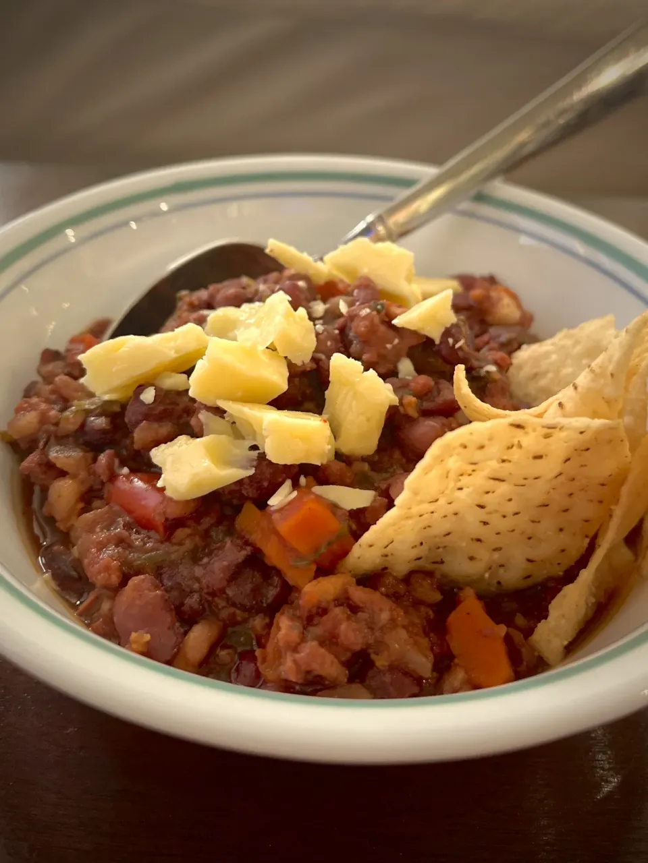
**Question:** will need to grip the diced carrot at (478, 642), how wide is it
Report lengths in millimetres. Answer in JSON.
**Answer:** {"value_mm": 11}

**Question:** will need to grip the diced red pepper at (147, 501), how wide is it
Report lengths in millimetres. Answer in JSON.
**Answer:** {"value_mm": 11}

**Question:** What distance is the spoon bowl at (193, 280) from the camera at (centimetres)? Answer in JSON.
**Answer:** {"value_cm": 29}

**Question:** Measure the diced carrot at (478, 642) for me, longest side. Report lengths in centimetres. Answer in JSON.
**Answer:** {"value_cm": 2}

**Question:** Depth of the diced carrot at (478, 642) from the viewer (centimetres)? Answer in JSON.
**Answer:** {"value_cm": 21}

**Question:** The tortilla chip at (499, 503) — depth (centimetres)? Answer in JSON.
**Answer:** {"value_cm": 21}

